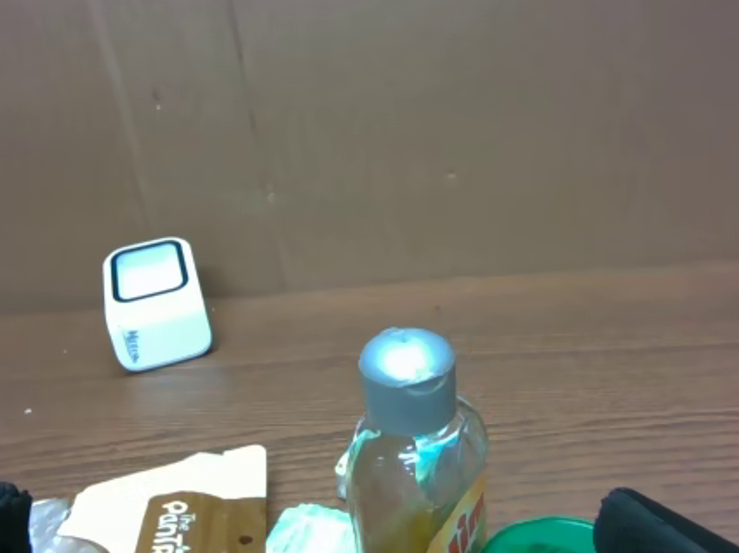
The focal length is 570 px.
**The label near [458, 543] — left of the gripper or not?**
no

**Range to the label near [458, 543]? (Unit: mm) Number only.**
196

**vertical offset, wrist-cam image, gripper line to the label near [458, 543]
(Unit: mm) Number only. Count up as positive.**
-85

